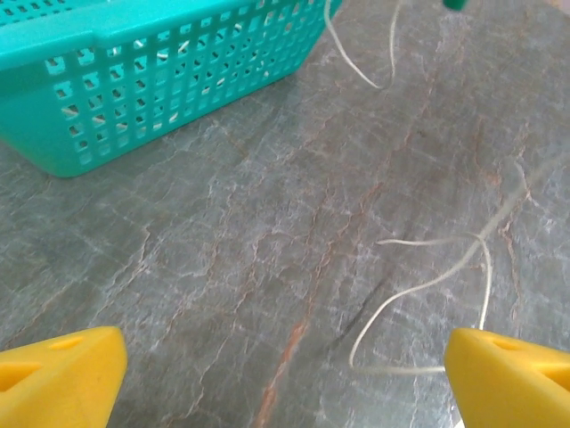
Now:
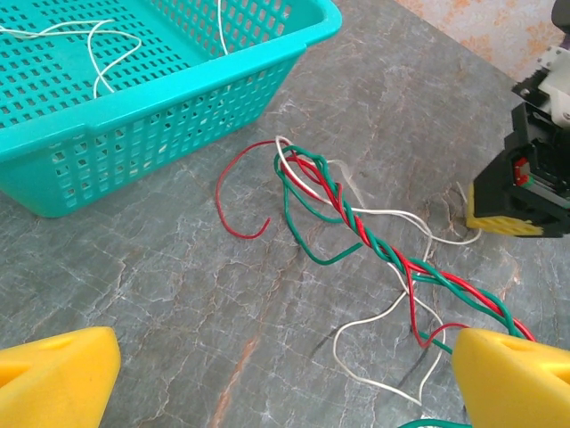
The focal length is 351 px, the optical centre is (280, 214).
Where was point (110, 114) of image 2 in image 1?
[126, 21]
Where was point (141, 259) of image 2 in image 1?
[167, 226]
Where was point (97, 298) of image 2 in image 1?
[117, 271]
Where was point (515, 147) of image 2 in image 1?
moved
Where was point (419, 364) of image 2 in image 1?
hidden
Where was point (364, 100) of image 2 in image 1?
[418, 51]
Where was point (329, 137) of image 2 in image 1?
[380, 92]
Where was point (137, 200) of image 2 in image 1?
[162, 159]
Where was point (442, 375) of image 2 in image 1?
hidden
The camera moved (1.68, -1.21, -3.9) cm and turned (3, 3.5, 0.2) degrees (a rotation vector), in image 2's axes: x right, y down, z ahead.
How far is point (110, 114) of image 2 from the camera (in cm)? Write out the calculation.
Same point in image 1: (126, 21)
Lens distortion: small
With the camera's turn undone = (126, 21) rotated by (-3, -3.5, -0.2) degrees = (104, 40)
Shift in y = 40 - 114 = -74 px
Pixels from centre = 40 - 214 = -174 px
Depth = (focal length · move down - pixels from centre · move ahead) / shift = (351 · (-1.21) - (-174) · (-3.9)) / (-74) = (-424.71 - 678.6) / (-74) = -1103.31 / (-74) = 14.9 cm
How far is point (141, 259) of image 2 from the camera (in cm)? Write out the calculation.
Same point in image 1: (167, 226)
Lens distortion: small
With the camera's turn undone = (167, 226) rotated by (-3, -3.5, -0.2) degrees = (142, 245)
Shift in y = 245 - 259 = -14 px
Pixels from centre = 245 - 214 = 31 px
Depth = (focal length · move down - pixels from centre · move ahead) / shift = (351 · (-1.21) - 31 · (-3.9)) / (-14) = (-424.71 - (-120.9)) / (-14) = -303.81 / (-14) = 21.7 cm
